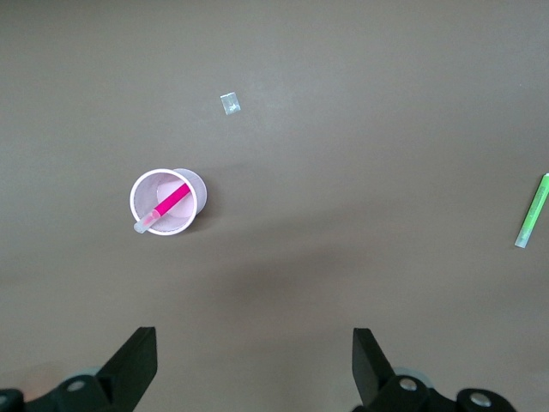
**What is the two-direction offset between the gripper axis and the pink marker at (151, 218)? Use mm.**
Move 159 mm left and 26 mm up.

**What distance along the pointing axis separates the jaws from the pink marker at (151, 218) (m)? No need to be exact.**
About 0.28 m.

